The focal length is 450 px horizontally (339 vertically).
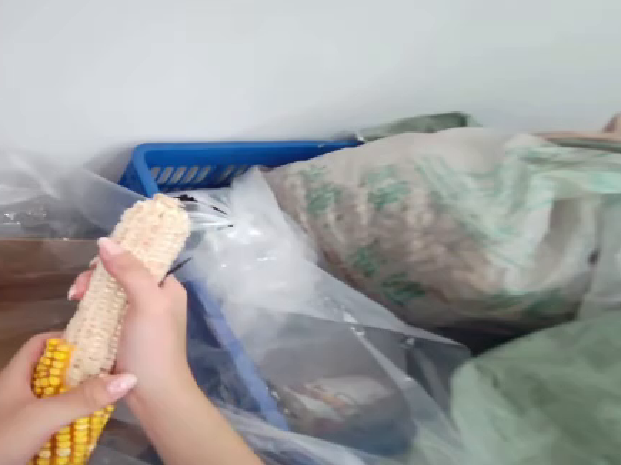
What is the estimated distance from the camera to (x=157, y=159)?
1.838 ft

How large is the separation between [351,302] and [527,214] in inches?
6.55

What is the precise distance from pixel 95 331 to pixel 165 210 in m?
0.100

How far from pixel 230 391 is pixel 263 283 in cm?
13.8

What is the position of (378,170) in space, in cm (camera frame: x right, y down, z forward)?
(6.3, -8.6, 57.1)

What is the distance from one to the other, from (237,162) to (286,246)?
0.206 meters

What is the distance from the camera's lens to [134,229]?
245 mm

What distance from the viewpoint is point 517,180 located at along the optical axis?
21.07 inches

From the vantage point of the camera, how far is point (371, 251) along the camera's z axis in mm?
546

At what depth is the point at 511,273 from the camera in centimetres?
49.7

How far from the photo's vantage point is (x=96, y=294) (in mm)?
236

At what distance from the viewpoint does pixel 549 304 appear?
1.754 ft

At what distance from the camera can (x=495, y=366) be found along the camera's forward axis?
447mm

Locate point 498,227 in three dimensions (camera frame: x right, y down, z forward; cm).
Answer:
(13.6, -0.5, 49.6)

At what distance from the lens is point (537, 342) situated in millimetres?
475

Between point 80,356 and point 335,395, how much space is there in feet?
1.334

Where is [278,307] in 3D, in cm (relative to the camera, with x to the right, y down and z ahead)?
(-2.5, 8.9, 44.3)
